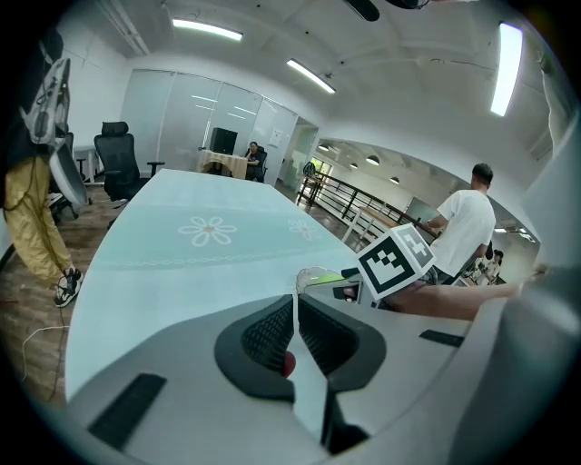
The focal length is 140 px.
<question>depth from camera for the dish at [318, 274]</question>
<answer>About 0.34 m.</answer>
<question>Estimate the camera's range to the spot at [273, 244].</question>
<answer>It's about 0.42 m away.</answer>
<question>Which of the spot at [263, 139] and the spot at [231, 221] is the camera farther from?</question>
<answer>The spot at [263, 139].</answer>
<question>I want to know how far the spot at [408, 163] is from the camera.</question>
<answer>The camera is 2.77 m from the spot at [408, 163].</answer>
